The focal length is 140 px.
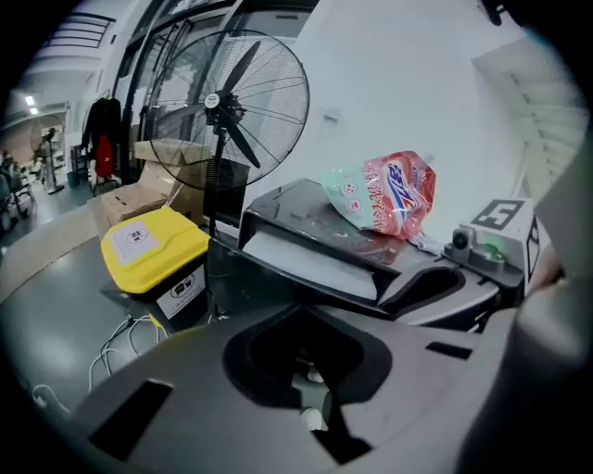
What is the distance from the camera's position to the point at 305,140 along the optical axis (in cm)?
73.7

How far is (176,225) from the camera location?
46.9 centimetres

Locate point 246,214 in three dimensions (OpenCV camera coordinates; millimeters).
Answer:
(-67, -27, 165)

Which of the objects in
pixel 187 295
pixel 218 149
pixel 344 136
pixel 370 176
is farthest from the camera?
pixel 344 136

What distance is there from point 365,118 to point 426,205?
2.328ft

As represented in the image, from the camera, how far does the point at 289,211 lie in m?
0.195

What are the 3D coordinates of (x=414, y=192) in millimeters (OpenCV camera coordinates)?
(265, -102, 261)

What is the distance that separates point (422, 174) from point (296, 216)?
1.024 feet

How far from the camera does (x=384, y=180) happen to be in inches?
9.03

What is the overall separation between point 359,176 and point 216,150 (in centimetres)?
73.7

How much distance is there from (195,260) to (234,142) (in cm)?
53.5

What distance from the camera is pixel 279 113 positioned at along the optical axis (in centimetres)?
49.7

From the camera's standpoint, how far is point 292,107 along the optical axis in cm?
48.2

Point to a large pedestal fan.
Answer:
(232, 102)

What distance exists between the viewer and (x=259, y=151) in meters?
0.574

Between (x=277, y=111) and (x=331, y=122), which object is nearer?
(x=277, y=111)

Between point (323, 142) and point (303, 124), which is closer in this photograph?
point (303, 124)

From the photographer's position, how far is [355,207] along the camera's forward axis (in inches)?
8.99
